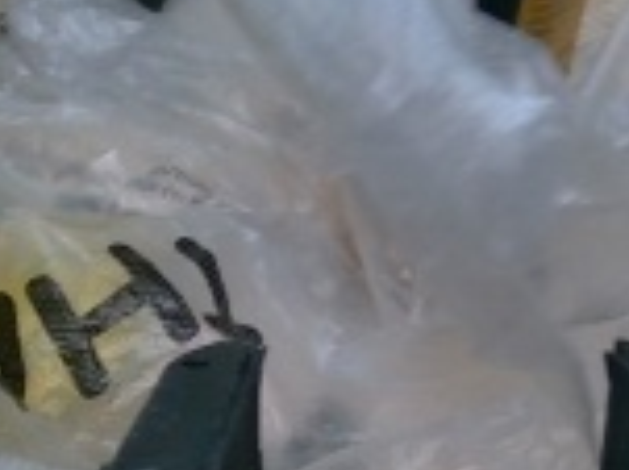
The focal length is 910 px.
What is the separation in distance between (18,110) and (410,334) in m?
0.140

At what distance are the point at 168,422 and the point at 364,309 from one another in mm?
143

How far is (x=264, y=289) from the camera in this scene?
227 mm

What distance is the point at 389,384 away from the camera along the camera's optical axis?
208mm

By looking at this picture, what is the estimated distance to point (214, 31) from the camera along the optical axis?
288mm

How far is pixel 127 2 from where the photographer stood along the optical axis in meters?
0.291

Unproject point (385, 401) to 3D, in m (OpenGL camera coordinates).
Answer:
(0.016, -0.038, -0.205)

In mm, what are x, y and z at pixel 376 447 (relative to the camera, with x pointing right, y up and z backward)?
(14, -47, -195)

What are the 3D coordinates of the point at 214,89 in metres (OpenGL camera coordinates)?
(-0.030, 0.043, -0.280)

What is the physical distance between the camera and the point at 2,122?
27.4 centimetres

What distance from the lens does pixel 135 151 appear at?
267mm

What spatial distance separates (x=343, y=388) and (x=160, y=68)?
12.7cm

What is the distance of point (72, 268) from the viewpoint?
207 mm

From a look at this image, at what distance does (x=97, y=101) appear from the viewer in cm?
27.8

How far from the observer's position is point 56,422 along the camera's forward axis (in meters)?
0.190
